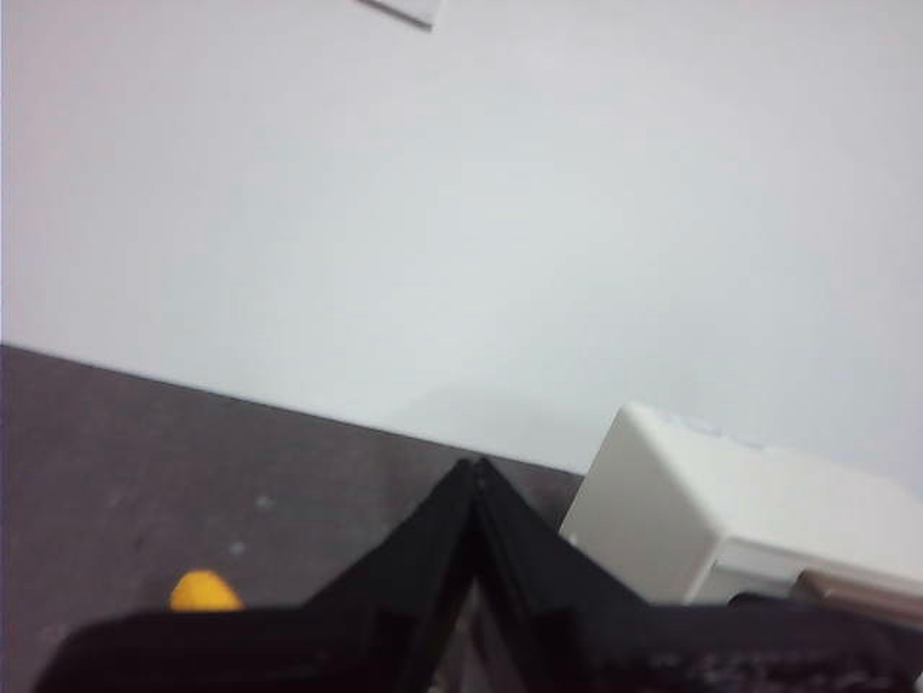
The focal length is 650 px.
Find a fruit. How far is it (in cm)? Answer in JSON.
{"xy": [205, 591], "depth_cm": 46.5}
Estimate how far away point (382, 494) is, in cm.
72.3
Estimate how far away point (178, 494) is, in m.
0.60
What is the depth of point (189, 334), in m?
0.74
